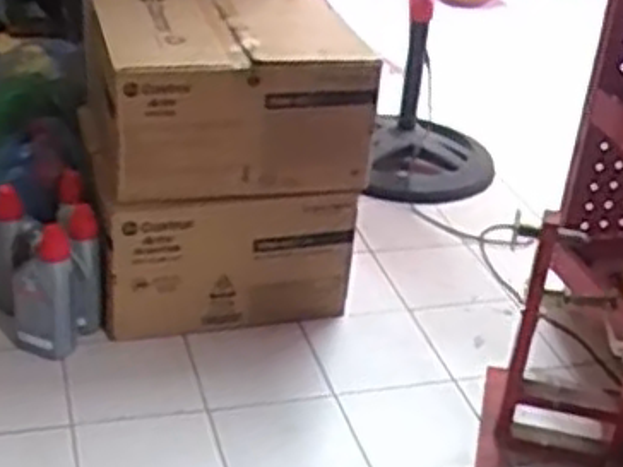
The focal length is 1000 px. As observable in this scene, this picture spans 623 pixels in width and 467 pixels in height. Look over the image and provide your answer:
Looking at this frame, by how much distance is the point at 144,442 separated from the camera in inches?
58.00

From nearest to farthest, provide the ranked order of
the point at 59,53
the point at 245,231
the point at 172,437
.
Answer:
the point at 172,437, the point at 245,231, the point at 59,53

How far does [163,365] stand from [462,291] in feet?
1.960

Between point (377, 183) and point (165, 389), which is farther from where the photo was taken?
point (377, 183)

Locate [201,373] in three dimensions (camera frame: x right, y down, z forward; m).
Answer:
(-0.178, 0.226, 1.608)

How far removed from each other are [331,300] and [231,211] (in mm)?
264

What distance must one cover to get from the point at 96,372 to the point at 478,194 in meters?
1.102

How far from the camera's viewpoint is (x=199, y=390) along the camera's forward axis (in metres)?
1.586

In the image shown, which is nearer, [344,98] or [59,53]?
[344,98]

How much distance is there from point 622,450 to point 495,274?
1.826ft

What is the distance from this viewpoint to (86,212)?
165.4cm

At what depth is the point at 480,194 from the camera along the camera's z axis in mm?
2370

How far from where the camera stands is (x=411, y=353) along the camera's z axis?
68.17 inches

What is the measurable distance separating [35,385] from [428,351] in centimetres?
66.1

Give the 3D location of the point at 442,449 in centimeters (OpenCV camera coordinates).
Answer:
(19.6, 32.4, 151.7)

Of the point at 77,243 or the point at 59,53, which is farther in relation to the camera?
the point at 59,53

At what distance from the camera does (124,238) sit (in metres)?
1.609

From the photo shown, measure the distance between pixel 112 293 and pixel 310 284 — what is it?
0.343 metres

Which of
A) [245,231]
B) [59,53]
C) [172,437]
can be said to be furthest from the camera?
[59,53]

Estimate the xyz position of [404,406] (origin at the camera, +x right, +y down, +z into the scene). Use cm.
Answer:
(14.8, 27.5, 160.5)

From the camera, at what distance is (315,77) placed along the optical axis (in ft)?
5.158

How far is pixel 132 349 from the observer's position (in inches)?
66.11

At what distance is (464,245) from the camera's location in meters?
2.123
